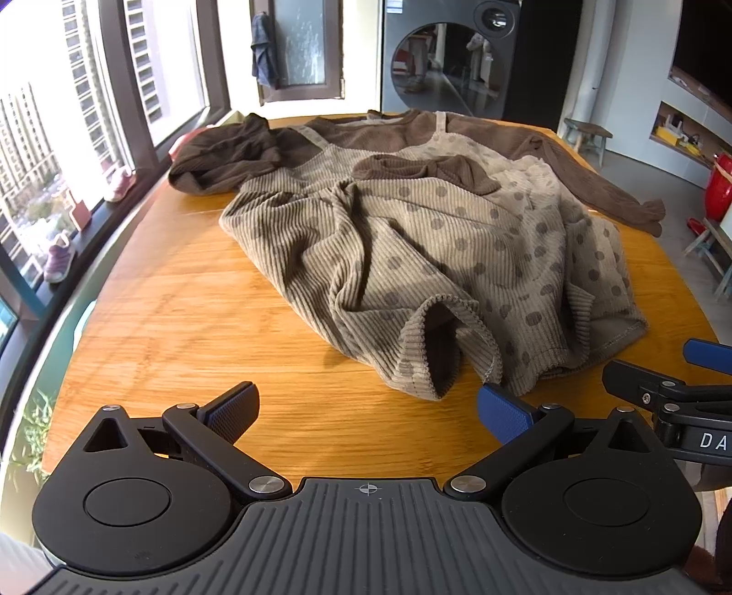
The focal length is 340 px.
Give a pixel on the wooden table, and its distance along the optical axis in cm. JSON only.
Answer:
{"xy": [191, 329], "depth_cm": 21.7}

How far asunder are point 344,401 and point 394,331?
5.0 centimetres

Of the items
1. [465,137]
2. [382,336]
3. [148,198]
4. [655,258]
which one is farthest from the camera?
[148,198]

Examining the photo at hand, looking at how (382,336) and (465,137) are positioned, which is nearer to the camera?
(382,336)

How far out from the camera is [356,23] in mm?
1188

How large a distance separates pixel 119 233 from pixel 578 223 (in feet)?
3.639

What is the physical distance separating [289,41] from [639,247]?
1703mm

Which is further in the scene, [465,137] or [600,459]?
[465,137]

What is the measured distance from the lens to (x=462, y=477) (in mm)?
63

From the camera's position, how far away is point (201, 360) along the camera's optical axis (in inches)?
7.94

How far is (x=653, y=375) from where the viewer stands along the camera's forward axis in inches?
4.55

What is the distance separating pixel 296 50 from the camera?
1316 mm

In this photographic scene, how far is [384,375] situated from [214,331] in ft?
0.390

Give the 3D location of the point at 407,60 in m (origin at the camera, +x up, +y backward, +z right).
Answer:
(1.097, -1.265, 0.186)

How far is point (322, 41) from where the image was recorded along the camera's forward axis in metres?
1.281

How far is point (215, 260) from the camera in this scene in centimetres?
26.3

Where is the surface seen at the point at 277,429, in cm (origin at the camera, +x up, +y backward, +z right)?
(-6.9, -17.5, -4.9)

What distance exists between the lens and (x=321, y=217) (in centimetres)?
26.6

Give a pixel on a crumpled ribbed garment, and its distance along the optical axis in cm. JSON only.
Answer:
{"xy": [411, 238], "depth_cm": 25.3}
